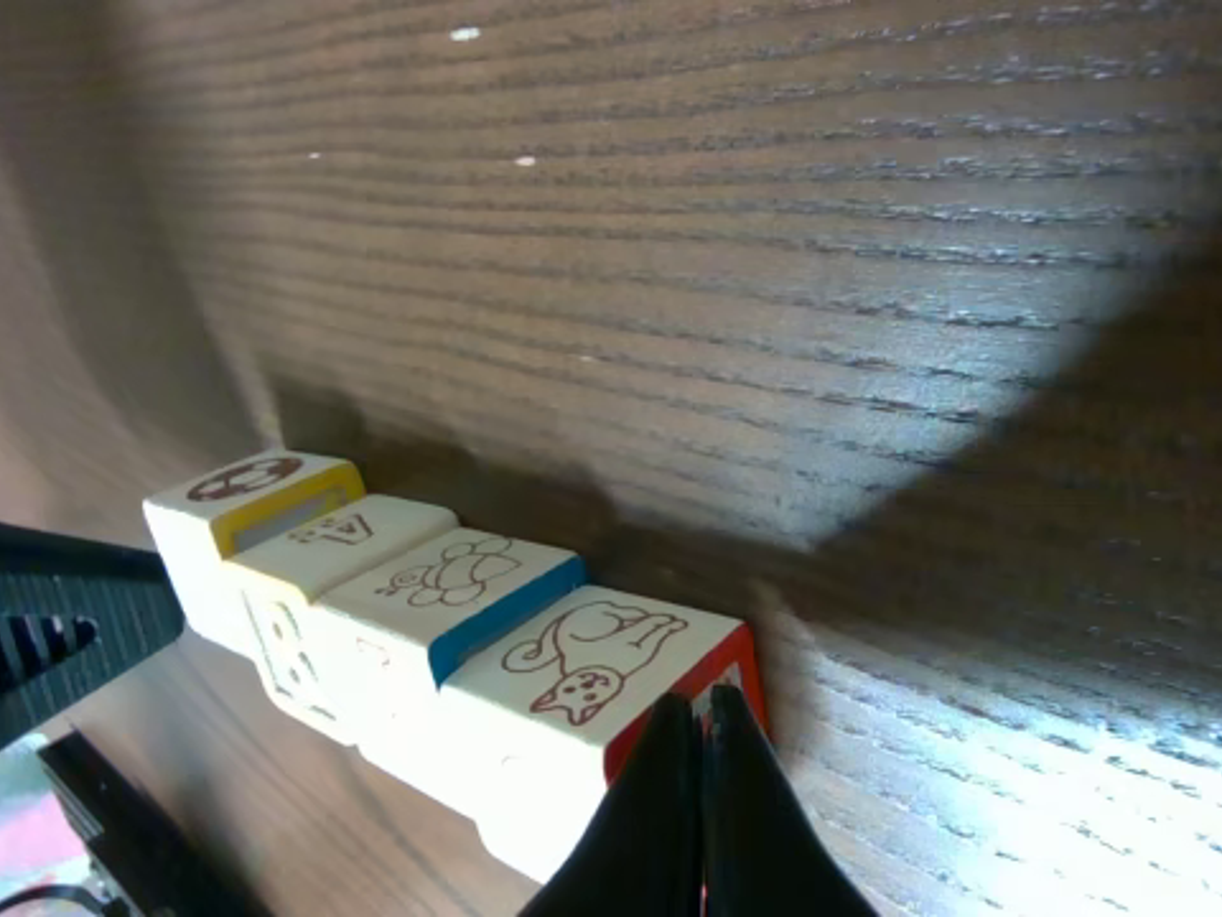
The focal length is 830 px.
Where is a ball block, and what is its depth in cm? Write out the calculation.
Pixel: (548, 699)
Opposite edges: (483, 788), (717, 617)
Apparent span = √((717 − 483)² + (788 − 617)²) = 290 px
True span ≈ 3.7 cm
Depth = focal length × true span / apparent span = 830 × 3.7 / 290 = 10.6 cm
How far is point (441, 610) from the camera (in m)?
0.115
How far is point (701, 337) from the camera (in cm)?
9.8
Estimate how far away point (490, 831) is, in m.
0.111
